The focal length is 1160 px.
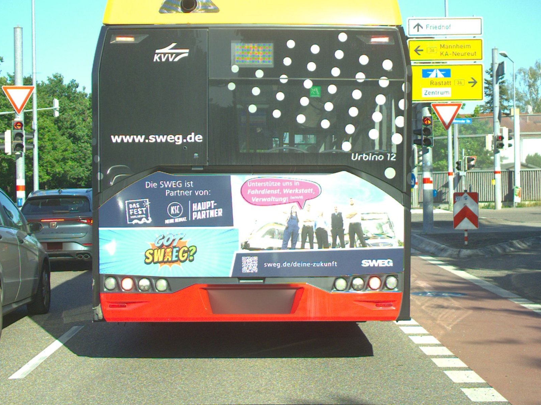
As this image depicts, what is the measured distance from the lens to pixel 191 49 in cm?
900

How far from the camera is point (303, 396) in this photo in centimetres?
826

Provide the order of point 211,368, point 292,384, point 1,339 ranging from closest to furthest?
point 292,384
point 211,368
point 1,339

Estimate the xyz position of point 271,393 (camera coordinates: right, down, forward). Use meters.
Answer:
(0.00, 1.37, 8.37)

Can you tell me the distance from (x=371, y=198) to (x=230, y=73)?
4.83 ft

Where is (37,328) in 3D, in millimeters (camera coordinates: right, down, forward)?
(-2479, 1329, 12347)

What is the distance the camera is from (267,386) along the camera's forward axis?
871 cm

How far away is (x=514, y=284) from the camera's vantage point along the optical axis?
17125 millimetres

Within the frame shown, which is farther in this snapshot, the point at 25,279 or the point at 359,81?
the point at 25,279

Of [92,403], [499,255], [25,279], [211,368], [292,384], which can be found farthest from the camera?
[499,255]

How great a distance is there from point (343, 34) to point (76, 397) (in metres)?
3.41

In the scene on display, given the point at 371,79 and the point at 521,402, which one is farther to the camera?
the point at 371,79

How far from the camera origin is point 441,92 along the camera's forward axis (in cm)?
3062

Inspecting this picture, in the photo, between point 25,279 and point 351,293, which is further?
point 25,279

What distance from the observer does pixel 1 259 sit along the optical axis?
35.8ft

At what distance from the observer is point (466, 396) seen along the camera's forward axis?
8355mm

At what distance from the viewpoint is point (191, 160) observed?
29.7 feet

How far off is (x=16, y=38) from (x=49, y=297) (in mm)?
17626

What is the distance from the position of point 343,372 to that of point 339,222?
1.21m

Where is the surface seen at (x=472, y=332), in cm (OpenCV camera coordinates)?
(204, 131, 1170)

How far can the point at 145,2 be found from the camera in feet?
30.0

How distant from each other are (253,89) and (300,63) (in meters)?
0.42

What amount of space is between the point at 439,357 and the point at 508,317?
3.19 metres
